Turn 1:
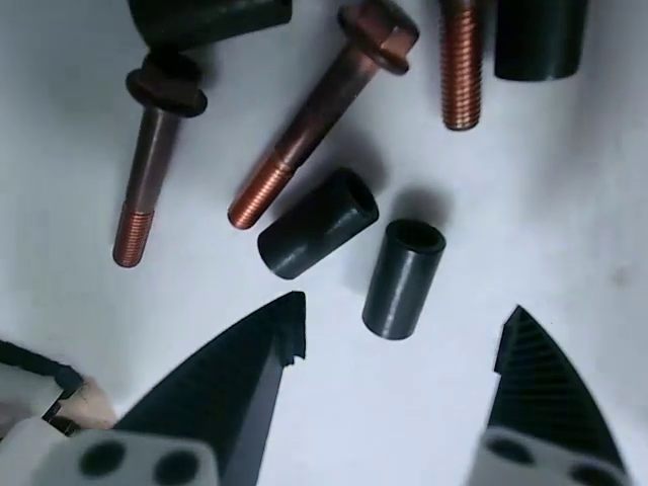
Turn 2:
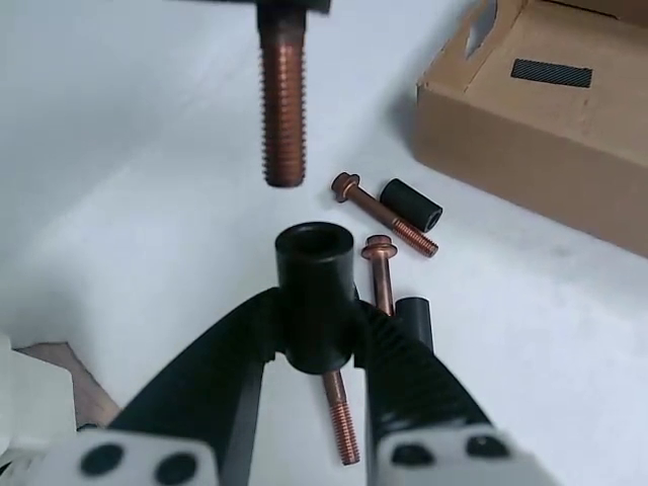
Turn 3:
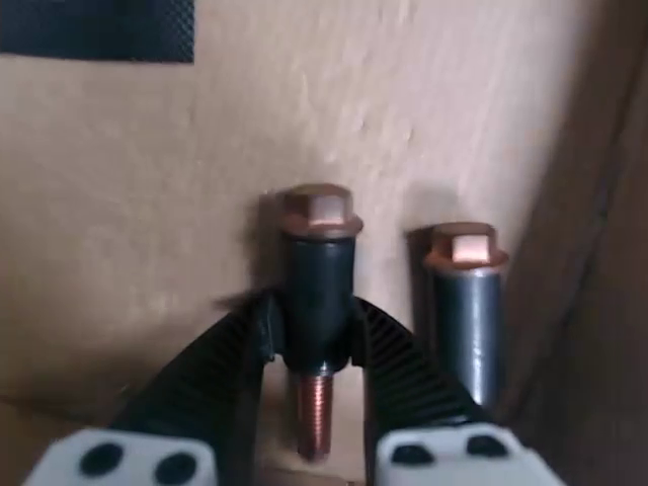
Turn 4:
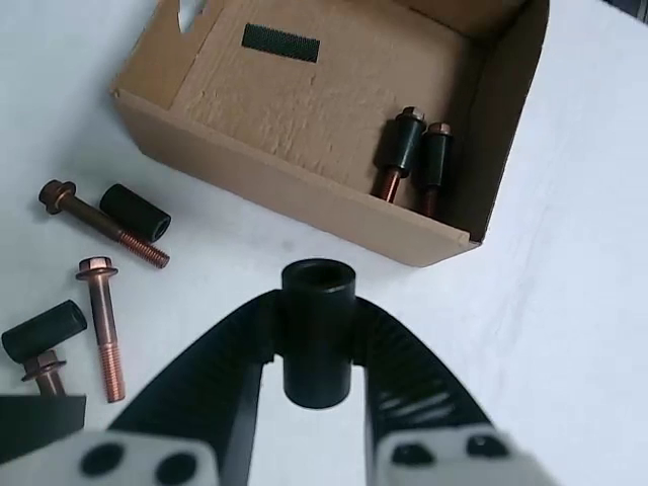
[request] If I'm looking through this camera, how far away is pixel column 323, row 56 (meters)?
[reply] 0.307 meters.
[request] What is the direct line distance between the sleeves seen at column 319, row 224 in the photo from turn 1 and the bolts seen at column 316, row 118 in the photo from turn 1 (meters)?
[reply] That's roughly 0.028 meters.
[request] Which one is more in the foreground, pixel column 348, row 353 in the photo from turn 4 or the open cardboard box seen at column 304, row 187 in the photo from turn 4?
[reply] Pixel column 348, row 353 in the photo from turn 4 is nearer.
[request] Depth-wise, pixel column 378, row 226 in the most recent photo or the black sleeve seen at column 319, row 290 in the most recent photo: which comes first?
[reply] The black sleeve seen at column 319, row 290 in the most recent photo.
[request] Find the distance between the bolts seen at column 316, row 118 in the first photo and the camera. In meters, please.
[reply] 0.116 meters or so.
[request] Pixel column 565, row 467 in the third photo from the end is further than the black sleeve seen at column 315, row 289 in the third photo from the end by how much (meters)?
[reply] Pixel column 565, row 467 in the third photo from the end is 0.095 meters farther back.
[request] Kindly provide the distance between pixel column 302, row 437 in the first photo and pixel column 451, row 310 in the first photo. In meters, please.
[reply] roughly 0.095 meters
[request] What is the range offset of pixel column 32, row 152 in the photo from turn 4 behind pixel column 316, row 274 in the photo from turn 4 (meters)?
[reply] Roughly 0.130 meters farther from the camera.
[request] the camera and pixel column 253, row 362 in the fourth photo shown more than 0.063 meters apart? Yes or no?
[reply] Yes
